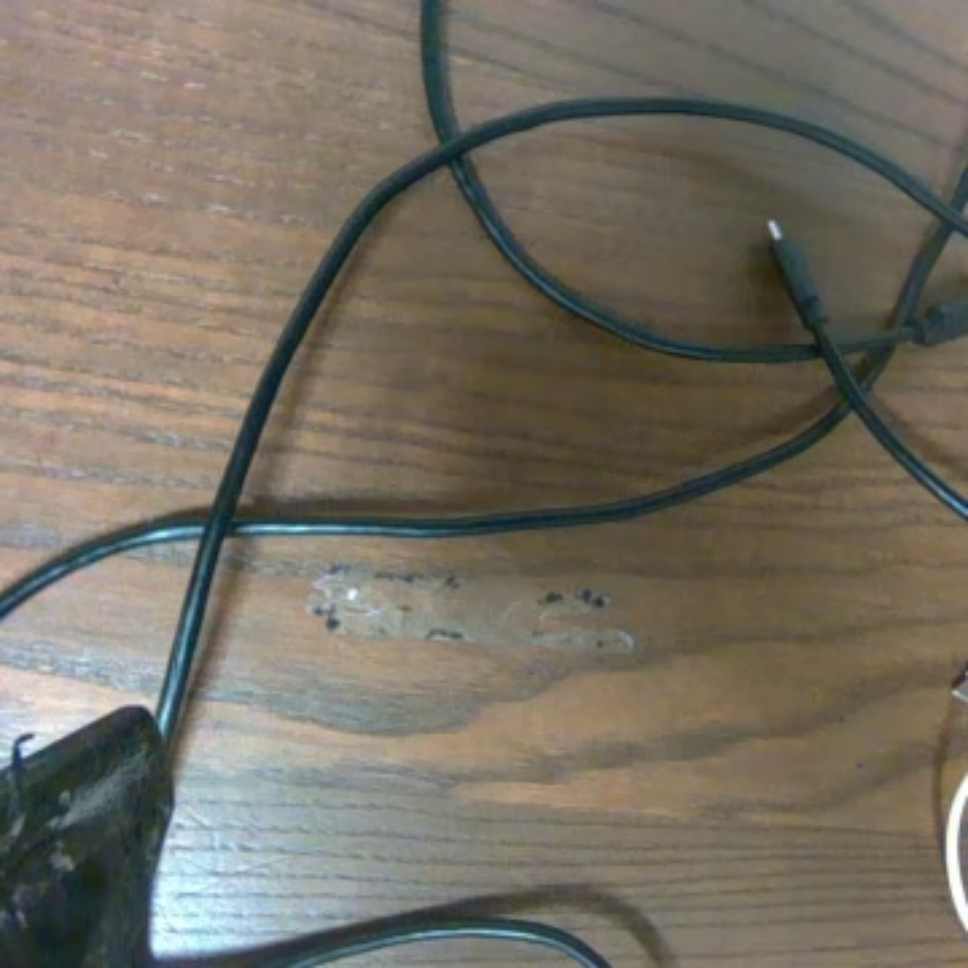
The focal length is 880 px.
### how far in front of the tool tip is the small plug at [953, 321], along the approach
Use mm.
Looks like 182 millimetres.

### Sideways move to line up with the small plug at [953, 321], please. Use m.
Maybe 0.106 metres right.

